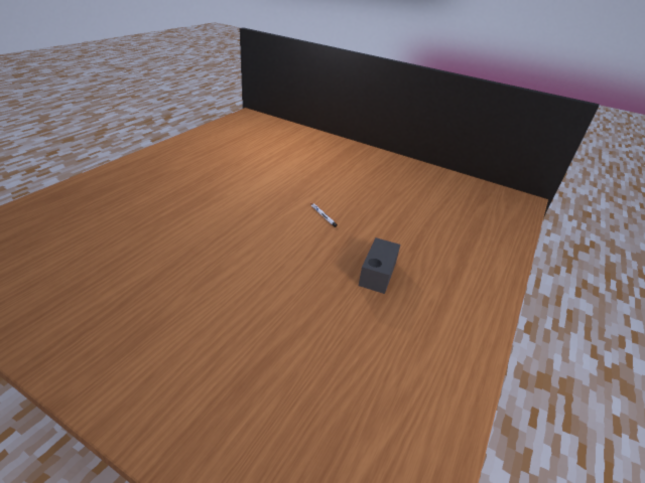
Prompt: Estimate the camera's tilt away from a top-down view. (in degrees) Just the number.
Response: 53

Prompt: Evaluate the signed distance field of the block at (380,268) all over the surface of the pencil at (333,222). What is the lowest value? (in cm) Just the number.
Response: 11

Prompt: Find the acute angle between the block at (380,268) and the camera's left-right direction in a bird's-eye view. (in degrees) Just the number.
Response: 70

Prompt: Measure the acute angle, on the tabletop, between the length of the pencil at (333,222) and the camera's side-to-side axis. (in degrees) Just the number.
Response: 57

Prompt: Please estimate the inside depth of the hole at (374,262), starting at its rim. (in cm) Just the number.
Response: 1

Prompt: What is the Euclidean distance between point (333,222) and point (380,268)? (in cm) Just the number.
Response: 21

